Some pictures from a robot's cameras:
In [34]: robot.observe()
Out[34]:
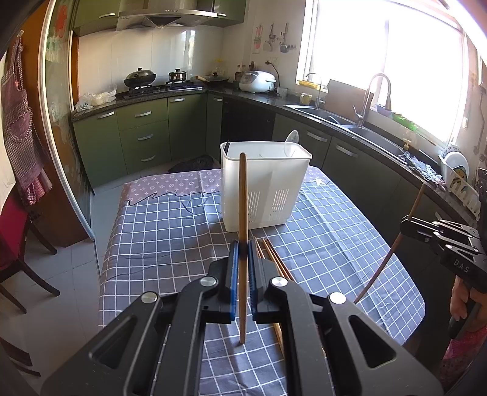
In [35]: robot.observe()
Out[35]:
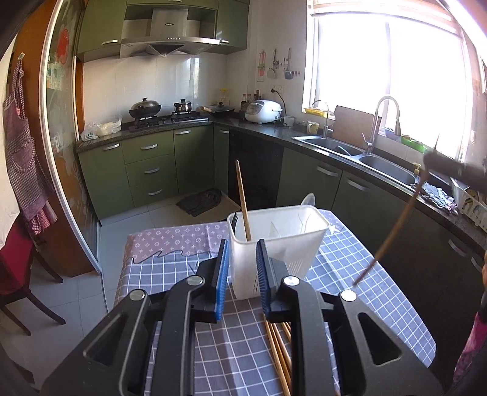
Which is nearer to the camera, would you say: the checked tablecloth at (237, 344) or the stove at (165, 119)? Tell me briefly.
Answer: Closer: the checked tablecloth
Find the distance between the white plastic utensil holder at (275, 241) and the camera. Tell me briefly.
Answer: Approximately 23.1 cm.
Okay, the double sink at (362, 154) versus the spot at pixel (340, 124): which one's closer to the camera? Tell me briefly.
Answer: Should be the double sink at (362, 154).
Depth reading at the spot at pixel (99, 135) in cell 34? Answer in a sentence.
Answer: I'd say 116.3 cm.
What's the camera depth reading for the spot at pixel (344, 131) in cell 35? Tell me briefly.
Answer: Maybe 116.3 cm.
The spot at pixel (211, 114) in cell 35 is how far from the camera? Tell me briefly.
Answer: About 177.6 cm.
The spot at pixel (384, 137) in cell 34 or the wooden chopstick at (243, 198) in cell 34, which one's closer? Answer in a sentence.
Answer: The closer one is the wooden chopstick at (243, 198) in cell 34.
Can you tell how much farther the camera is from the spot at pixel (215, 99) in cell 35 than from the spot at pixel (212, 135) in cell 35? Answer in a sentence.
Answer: The spot at pixel (215, 99) in cell 35 sits 35.1 cm further back.
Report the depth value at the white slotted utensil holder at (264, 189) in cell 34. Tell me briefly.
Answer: Roughly 30.2 cm from the viewpoint.
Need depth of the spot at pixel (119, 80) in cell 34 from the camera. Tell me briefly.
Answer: Approximately 133.2 cm.
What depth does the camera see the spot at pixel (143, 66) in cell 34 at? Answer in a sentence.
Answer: The spot at pixel (143, 66) in cell 34 sits about 140.2 cm away.
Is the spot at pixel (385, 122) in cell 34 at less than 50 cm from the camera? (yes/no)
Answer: no
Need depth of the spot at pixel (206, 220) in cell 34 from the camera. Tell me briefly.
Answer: Looks like 37.1 cm.
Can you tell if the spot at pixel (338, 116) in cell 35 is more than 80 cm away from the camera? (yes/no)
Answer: yes
